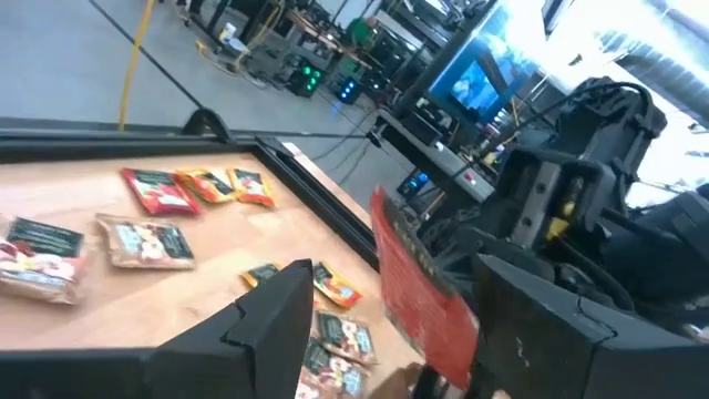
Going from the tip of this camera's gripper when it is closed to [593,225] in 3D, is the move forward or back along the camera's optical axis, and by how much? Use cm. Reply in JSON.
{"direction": "forward", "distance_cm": 6.9}

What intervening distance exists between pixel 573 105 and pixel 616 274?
0.301 m

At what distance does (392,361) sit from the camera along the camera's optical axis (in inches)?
17.10

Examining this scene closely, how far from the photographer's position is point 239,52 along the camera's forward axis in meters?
4.061

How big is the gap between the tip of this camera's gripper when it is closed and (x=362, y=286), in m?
0.428

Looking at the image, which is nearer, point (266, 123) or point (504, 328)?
point (504, 328)

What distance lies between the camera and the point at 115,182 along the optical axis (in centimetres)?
36.7

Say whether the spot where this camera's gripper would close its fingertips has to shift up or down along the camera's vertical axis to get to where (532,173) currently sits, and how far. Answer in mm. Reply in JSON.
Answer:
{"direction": "up", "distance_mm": 36}

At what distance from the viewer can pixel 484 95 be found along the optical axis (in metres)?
1.303

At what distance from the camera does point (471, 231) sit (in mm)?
208

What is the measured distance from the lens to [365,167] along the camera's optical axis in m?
4.070

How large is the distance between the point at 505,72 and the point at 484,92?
0.109 metres

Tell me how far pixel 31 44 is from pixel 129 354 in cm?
271.5

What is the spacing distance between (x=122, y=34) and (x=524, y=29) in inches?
117.90

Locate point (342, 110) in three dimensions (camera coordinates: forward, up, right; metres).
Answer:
(5.549, 1.433, -0.225)

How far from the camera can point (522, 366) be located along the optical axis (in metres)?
0.079

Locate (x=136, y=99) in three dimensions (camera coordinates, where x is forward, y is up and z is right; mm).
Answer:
(2206, 644, -1369)

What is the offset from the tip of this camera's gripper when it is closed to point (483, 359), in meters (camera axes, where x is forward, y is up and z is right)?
(0.070, -0.060, 0.053)

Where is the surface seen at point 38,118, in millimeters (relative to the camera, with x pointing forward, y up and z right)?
(1552, 372, -1397)

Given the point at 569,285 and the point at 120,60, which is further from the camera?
the point at 120,60

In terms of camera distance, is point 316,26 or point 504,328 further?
point 316,26

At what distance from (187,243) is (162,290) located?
0.225 feet

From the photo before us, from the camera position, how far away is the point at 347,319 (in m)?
0.435

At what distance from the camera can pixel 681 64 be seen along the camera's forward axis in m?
3.507

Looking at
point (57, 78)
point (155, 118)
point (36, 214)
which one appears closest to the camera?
point (36, 214)

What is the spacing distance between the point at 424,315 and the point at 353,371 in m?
0.279

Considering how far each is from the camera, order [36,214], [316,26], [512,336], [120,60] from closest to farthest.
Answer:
[512,336] → [36,214] → [120,60] → [316,26]
